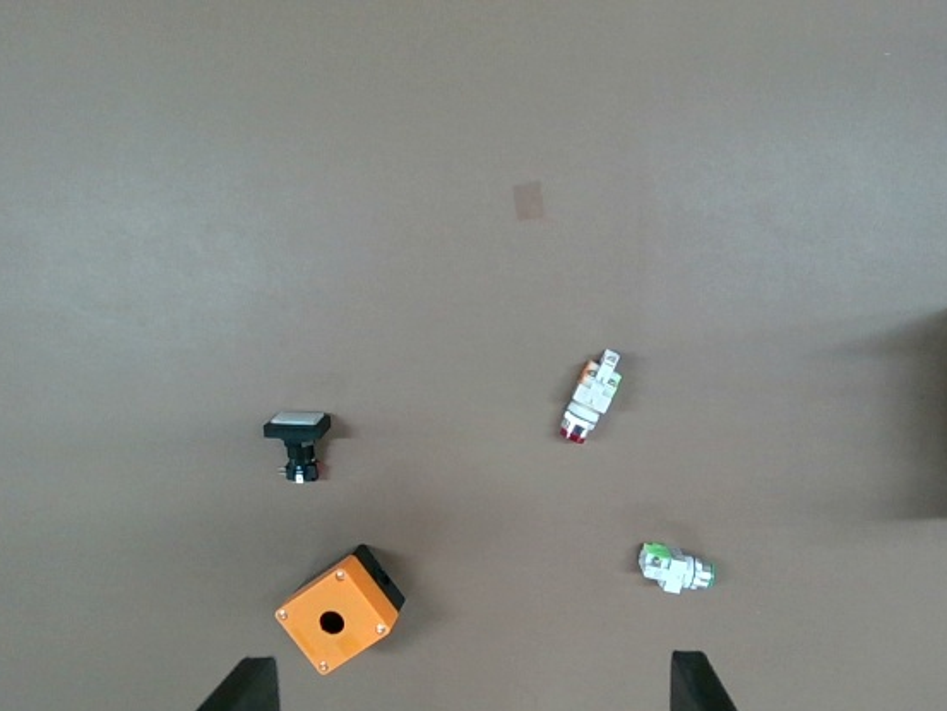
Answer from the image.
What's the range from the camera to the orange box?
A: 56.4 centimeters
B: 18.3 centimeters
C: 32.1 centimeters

A

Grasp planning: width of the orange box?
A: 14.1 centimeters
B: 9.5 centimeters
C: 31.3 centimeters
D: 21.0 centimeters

B

